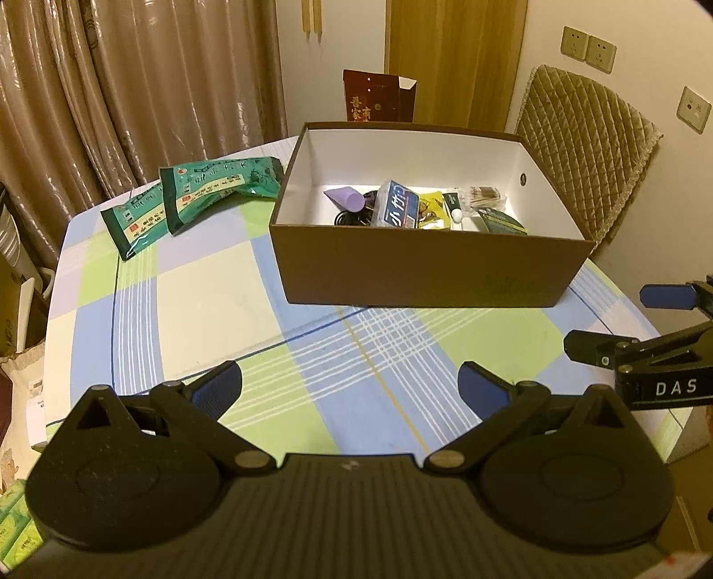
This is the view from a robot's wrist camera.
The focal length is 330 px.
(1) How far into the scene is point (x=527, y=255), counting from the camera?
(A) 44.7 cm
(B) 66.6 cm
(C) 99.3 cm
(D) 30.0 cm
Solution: (D)
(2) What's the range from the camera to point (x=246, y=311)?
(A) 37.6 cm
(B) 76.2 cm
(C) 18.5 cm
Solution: (A)
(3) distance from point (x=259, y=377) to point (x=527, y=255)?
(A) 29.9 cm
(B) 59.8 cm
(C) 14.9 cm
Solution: (A)
